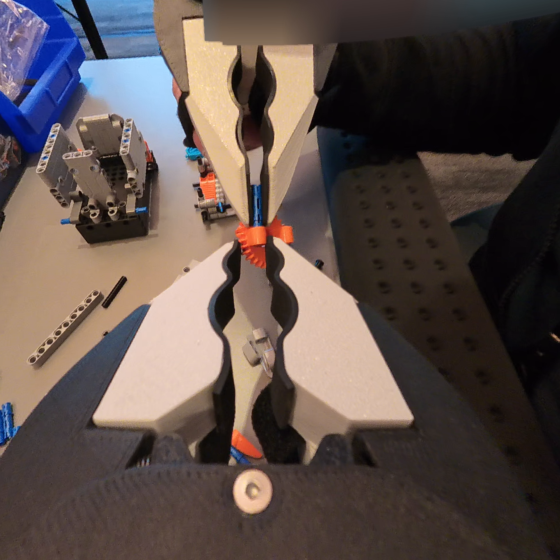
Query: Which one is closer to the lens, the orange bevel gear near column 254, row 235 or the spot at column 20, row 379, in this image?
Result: The orange bevel gear near column 254, row 235
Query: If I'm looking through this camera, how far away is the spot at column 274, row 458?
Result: 19.7cm
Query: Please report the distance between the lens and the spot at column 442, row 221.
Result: 28.1cm
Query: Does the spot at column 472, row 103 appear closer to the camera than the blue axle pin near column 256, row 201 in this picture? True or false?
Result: False
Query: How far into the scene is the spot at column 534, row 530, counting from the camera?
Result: 5.3cm
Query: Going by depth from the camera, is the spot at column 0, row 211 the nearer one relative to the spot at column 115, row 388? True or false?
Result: False
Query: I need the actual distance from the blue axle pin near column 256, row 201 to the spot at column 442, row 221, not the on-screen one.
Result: 20.2cm
